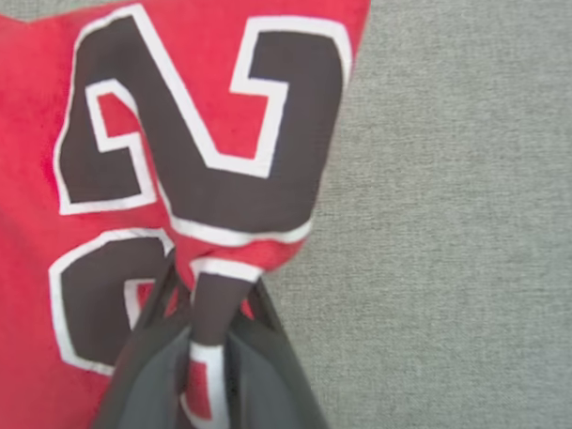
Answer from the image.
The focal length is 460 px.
### What's the depth to point (516, 17)?
A) 21 cm B) 36 cm C) 107 cm D) 62 cm
A

### Point (356, 270) to point (485, 415), how far?
A) 15 cm B) 7 cm
B

### Point (547, 263) to point (146, 210), how far?
A) 10 cm B) 4 cm C) 6 cm D) 16 cm
D

